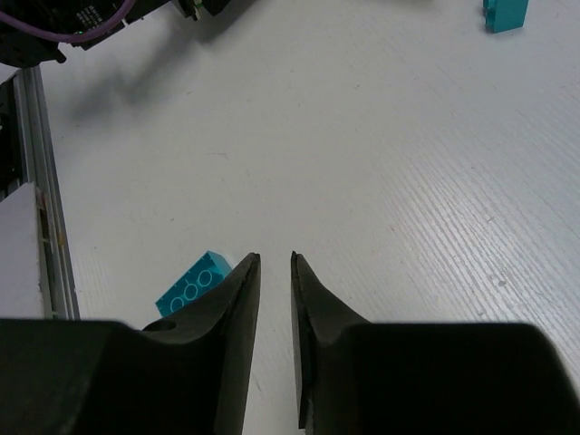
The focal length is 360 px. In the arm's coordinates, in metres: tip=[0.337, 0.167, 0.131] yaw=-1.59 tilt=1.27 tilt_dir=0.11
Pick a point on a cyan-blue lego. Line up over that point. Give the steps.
Cyan-blue lego: pixel (504, 14)
Where the gripper would land: (343, 300)
Error right in the picture ≈ 0.131 m
Error up in the picture ≈ 0.191 m
Picture right, in the arm's axes = (cos(yaw), sin(yaw)) = (cos(-1.59), sin(-1.59)) = (-0.019, -1.000)
Picture up, in the arm's axes = (-sin(yaw), cos(yaw)) = (1.000, -0.019)
Move = error right · picture right + error up · picture up = 0.131 · (-0.019, -1.000) + 0.191 · (1.000, -0.019) = (0.189, -0.135) m
Goal = tip + move = (0.337, 0.167) + (0.189, -0.135) = (0.526, 0.032) m
Length of the move = √(0.189² + (-0.135)²) = 0.232 m
Already lined up (within 0.02 m)? 0.232 ≥ 0.02, so no
